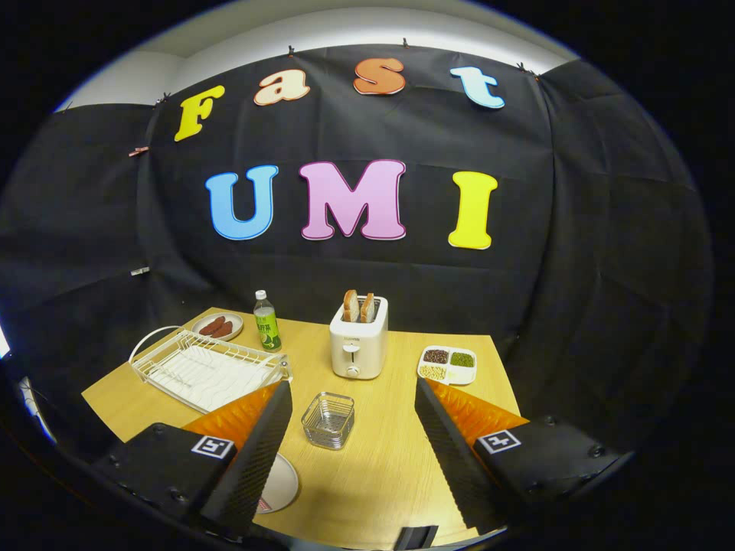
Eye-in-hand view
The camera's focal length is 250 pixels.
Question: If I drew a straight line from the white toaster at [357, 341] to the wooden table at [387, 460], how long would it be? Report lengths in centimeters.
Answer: 29.2 cm

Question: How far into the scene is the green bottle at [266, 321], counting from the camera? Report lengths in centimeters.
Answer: 62.7 cm

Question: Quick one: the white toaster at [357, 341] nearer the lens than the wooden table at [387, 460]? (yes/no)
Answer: no

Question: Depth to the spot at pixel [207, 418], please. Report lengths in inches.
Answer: 3.1 in

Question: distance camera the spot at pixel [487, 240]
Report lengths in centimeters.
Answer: 78.1 cm

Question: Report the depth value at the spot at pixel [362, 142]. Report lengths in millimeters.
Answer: 703 mm

